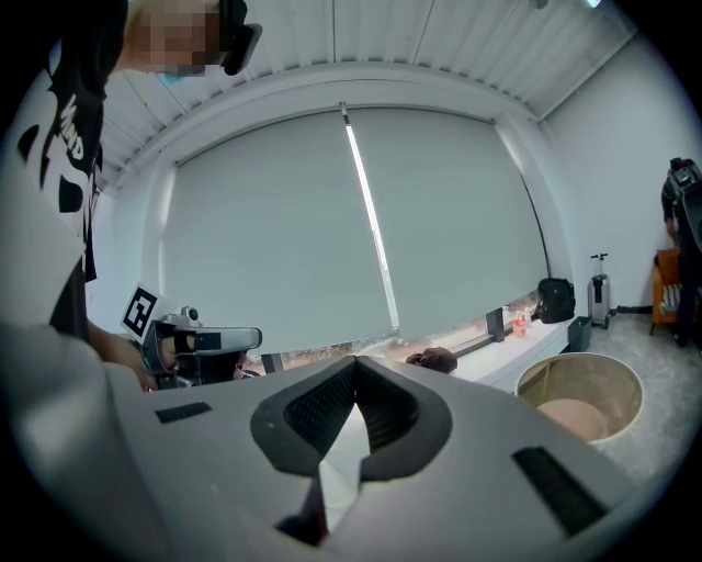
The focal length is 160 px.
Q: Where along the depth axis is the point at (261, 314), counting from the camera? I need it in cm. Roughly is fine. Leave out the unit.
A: 93
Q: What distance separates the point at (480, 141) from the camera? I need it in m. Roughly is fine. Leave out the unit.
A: 1.15
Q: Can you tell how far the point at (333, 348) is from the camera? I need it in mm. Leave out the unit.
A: 1131
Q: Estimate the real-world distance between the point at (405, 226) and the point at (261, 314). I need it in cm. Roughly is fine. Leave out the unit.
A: 105
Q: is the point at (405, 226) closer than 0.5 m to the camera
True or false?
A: false
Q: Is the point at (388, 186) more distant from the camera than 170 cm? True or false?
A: false
